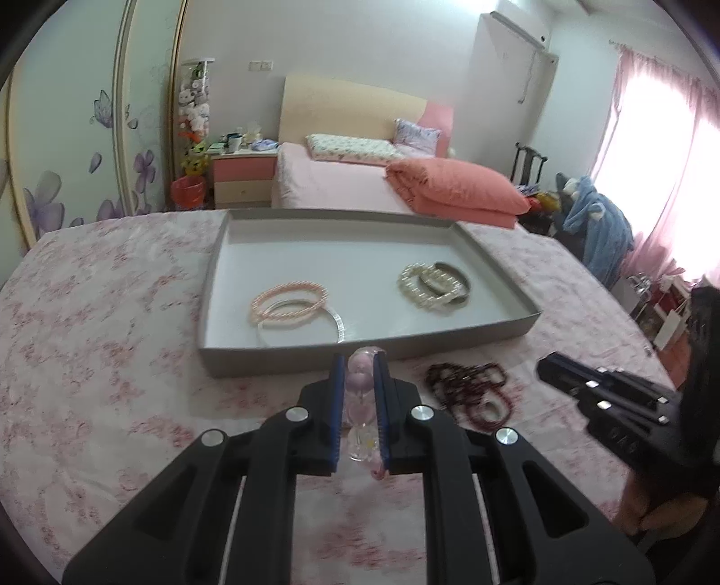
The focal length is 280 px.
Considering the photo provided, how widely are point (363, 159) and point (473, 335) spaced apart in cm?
174.3

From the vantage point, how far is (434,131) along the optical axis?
6.645 ft

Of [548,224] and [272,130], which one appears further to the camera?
[548,224]

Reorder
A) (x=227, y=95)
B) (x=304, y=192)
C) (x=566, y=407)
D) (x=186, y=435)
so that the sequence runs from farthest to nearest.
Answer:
(x=227, y=95) > (x=304, y=192) > (x=566, y=407) > (x=186, y=435)

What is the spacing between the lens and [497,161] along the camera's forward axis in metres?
2.528

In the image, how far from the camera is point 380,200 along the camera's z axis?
1.299 metres

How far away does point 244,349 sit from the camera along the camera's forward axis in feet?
0.526

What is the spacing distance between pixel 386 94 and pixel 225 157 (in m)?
1.330

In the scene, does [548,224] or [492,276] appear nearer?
[492,276]

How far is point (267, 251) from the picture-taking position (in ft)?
0.983

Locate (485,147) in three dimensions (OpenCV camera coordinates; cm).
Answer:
(132.7, -153.2, 238.5)

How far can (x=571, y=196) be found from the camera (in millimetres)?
1540

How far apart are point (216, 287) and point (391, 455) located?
8.57 inches

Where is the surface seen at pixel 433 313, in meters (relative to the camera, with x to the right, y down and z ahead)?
(0.075, 0.020, 0.274)

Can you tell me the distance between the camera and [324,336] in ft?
0.740

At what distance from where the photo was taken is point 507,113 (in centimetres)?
215.0

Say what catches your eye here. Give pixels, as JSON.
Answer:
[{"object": "pink bead bracelet", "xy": [361, 405]}, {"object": "dark bead necklace", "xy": [470, 390]}]

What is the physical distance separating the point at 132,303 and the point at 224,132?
2.090 metres
